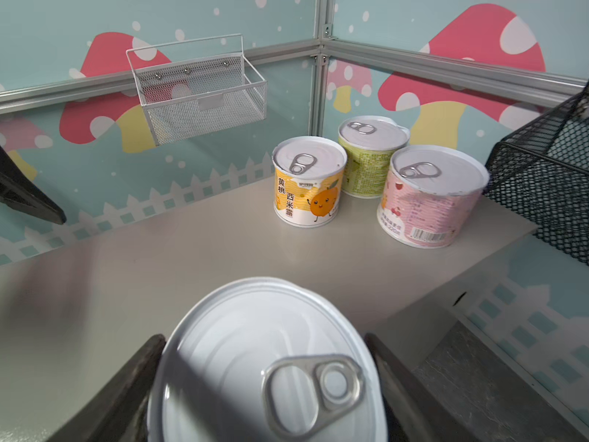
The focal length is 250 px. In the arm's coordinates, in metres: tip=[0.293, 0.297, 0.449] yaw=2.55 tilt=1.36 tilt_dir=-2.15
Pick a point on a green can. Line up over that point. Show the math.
Green can: pixel (371, 135)
Spot straight below the gripper: (260, 352)
Error right in the image ≈ 0.121 m
Error up in the image ≈ 0.218 m
Image right, in the arm's axes = (cos(yaw), sin(yaw)) = (cos(2.55), sin(2.55)) = (-0.830, 0.558)
Image up, in the arm's axes = (-sin(yaw), cos(yaw)) = (-0.558, -0.830)
Move = error right · image right + error up · image up = 0.121 · (-0.830, 0.558) + 0.218 · (-0.558, -0.830) = (-0.222, -0.113) m
Target = tip + move = (0.293, 0.297) + (-0.222, -0.113) = (0.071, 0.184) m
Distance to move = √((-0.222)² + (-0.113)²) = 0.249 m
Lined up before the move (within 0.02 m)? 0.249 ≥ 0.02, so no
